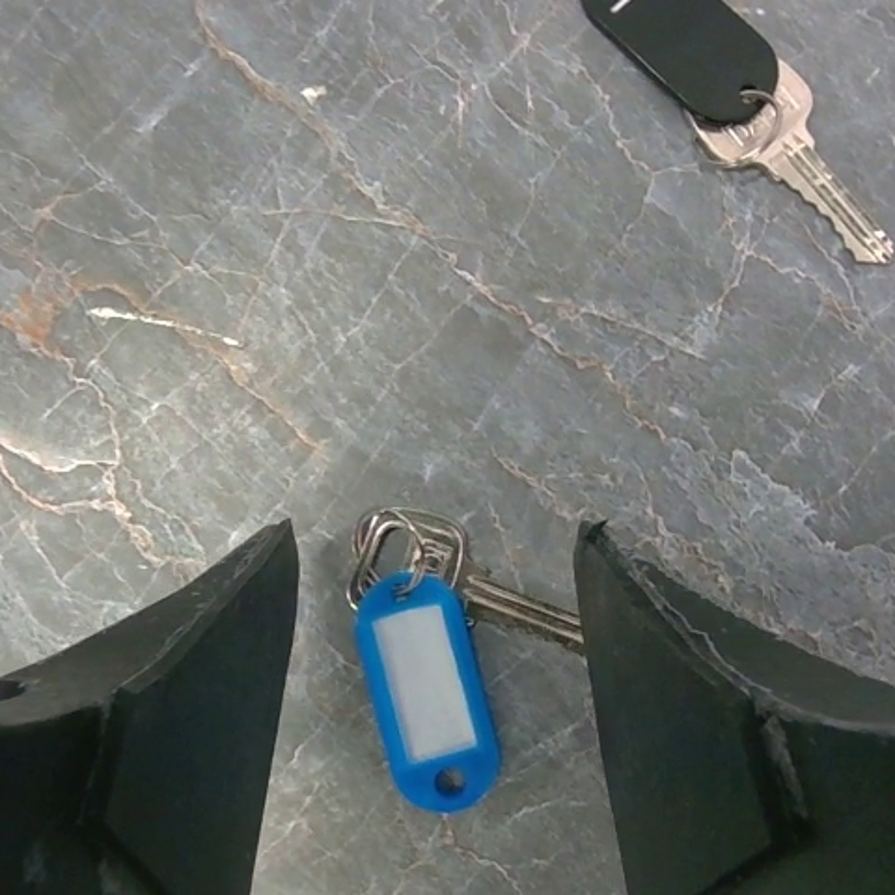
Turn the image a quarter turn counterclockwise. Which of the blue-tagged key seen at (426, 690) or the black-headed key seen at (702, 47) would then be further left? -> The black-headed key
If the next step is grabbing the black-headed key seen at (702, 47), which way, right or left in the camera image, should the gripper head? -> Right
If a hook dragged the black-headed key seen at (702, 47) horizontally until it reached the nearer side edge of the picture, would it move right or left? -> Right
